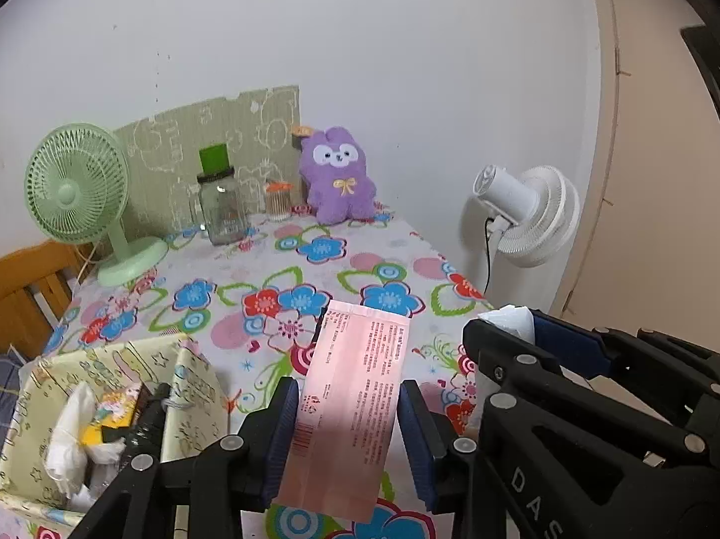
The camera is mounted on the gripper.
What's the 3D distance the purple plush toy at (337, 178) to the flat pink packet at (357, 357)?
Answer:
Around 50.2 cm, point to point.
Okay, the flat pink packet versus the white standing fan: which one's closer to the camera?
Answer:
The flat pink packet is closest.
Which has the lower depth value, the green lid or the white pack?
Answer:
The white pack is nearer the lens.
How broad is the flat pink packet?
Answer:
Somewhere near 3.8 cm.
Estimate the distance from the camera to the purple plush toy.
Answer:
Roughly 55.2 cm.
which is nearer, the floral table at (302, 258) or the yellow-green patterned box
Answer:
The yellow-green patterned box is closer to the camera.
